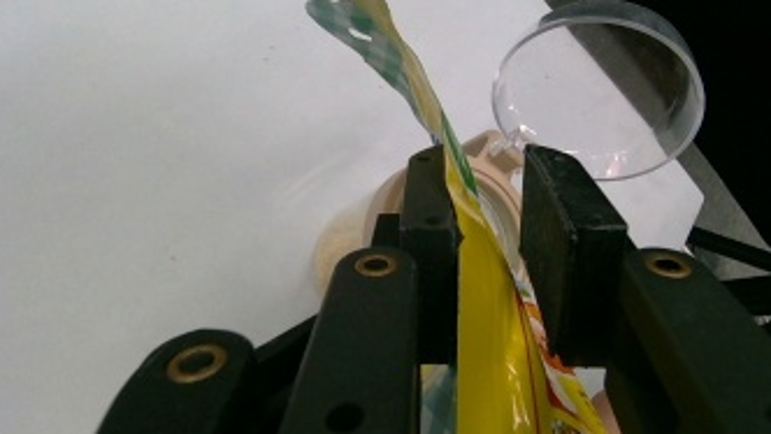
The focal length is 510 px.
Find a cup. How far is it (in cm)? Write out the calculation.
Position in the image: (604, 87)
Edge pixels: (511, 47), (698, 127)
Span in the image = √((698 − 511)² + (127 − 47)²) = 203 px
True span ≈ 7.7 cm
Depth = focal length × true span ÷ span in the image = 510 × 7.7 ÷ 203 = 19.3 cm
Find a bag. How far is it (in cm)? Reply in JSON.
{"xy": [493, 365], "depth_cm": 7.6}
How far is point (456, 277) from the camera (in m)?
0.081
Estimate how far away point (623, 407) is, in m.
0.073
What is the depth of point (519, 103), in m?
0.215
